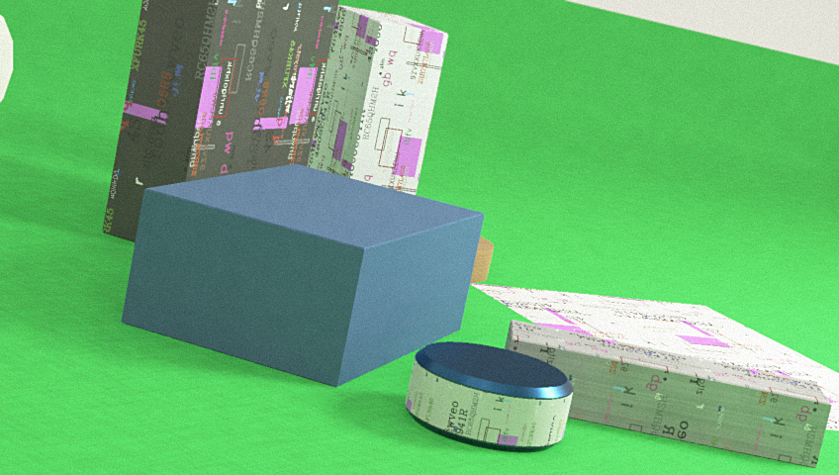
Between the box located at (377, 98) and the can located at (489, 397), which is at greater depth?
the box
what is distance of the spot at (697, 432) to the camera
102.8 centimeters
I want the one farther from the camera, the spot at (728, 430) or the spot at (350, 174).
the spot at (350, 174)
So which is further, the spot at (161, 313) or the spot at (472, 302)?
the spot at (472, 302)
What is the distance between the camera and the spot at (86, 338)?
98.9 centimeters
